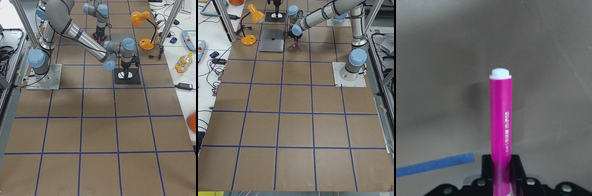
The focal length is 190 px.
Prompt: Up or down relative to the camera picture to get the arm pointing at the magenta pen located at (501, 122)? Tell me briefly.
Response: Up in the wrist-cam view.

